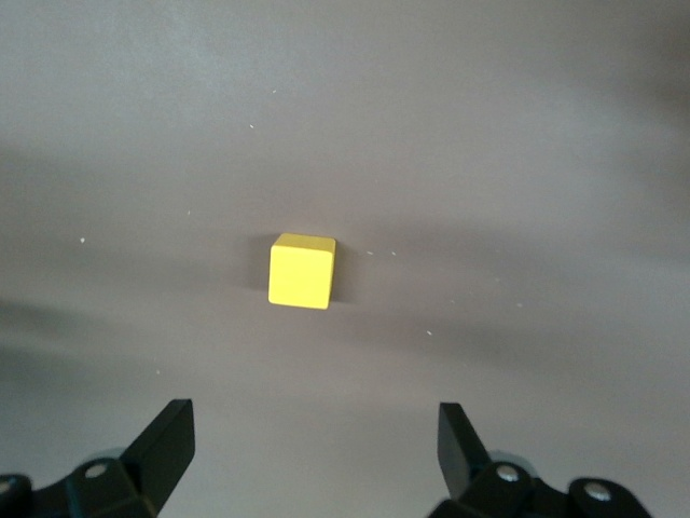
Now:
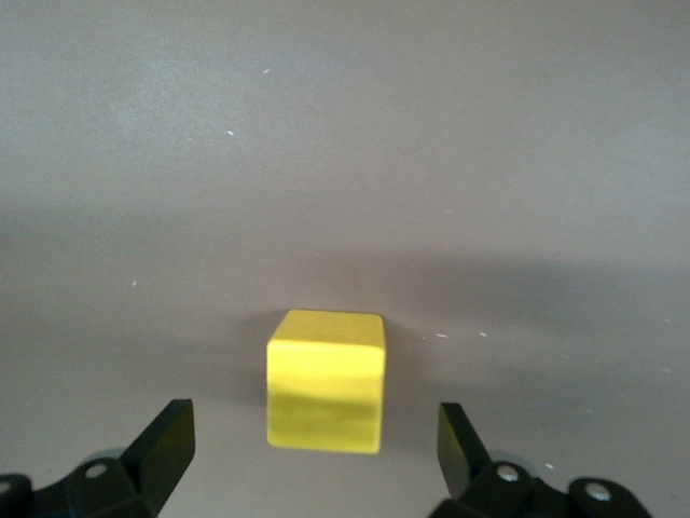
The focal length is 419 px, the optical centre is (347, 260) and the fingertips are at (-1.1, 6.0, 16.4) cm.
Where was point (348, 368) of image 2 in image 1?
[313, 261]
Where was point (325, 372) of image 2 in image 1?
[301, 263]
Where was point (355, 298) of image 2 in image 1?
[321, 228]
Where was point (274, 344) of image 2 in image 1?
[274, 247]
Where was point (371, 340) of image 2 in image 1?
[326, 248]
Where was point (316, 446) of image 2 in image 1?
[294, 303]
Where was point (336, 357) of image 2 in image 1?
[307, 256]
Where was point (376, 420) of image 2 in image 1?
[327, 290]
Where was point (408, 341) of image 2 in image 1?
[350, 254]
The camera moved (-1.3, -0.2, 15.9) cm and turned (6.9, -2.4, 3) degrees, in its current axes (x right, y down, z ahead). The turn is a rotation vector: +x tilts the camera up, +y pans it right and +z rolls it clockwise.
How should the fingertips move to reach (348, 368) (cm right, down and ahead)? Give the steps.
In image 1: (313, 261)
Lens distortion: small
Corrected for the turn = (313, 261) rotated by (-6.9, 2.4, -3) degrees = (332, 313)
Shift in y = 313 - 368 = -55 px
Pixels from centre = 313 - 260 = 53 px
Depth = (focal length * move down - pixels from centre * move ahead) / shift = (419 * (-0.2) - 53 * 15.9) / (-55) = (-83.8 - 842.7) / (-55) = -926.5 / (-55) = 16.8 cm
Right of the camera = (x - centre x) * depth / focal length = (348 - 347) * 16.8 / 419 = 0.0 cm
Down from the camera = (y - centre y) * depth / focal length = (368 - 260) * 16.8 / 419 = 4.3 cm
From the fingertips = (right, down, depth) - fingertips = (0.0, 4.3, 16.8) - (-1.1, 6.0, 16.4) = (1.1, -1.7, 0.4) cm
Between the fingers? maybe
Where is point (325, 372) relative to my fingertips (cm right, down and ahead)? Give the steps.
In image 1: (301, 263)
Lens distortion: small
Corrected for the turn = (301, 263) rotated by (-6.9, 2.4, -3) degrees = (320, 316)
Shift in y = 316 - 372 = -56 px
Pixels from centre = 316 - 260 = 56 px
Depth = (focal length * move down - pixels from centre * move ahead) / shift = (419 * (-0.2) - 56 * 15.9) / (-56) = (-83.8 - 890.4) / (-56) = -974.2 / (-56) = 17.4 cm
Right of the camera = (x - centre x) * depth / focal length = (325 - 347) * 17.4 / 419 = -0.9 cm
Down from the camera = (y - centre y) * depth / focal length = (372 - 260) * 17.4 / 419 = 4.7 cm
From the fingertips = (right, down, depth) - fingertips = (-0.9, 4.7, 17.4) - (-1.1, 6.0, 16.4) = (0.2, -1.3, 1.0) cm
Between the fingers? maybe
